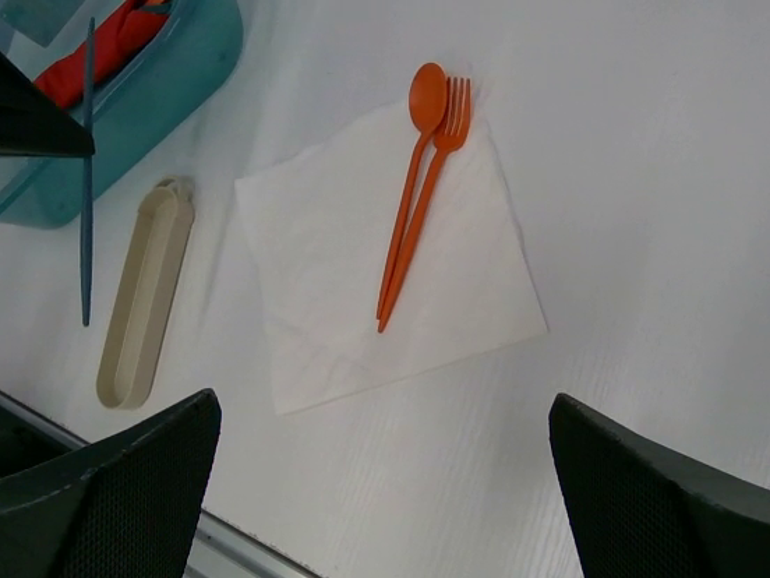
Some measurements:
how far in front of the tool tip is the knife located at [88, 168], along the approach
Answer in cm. 27.0 centimetres.
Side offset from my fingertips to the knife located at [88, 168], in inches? Left: 8.8 inches.
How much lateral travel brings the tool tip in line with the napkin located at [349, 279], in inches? Left: 1.1 inches.
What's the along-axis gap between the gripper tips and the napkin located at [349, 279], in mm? 198 millimetres.
